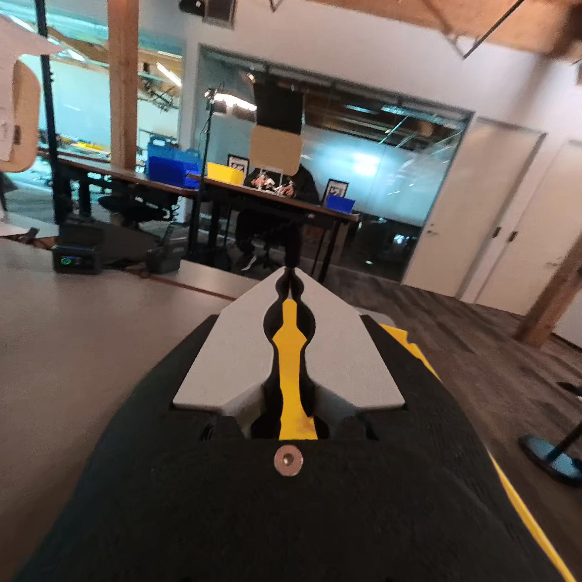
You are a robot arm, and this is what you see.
Q1. Need depth of the person seen at 307,185 from the camera. Give it in meters.
A1. 2.32 meters.

Q2. Tell me the distance from the viewpoint to the charger box seen at 77,259. Give it in meters.
A2. 0.49 meters.

Q3. i need the depth for pixel 436,169
Give it in meters.
A3. 3.47 meters.

Q4. Checking: how far is the counter seen at 78,330 from my camera right now (meters)?
A4. 0.35 meters.

Q5. Say whether pixel 178,371 is located less than 0.038 meters from the camera that shot this.
A5. No.

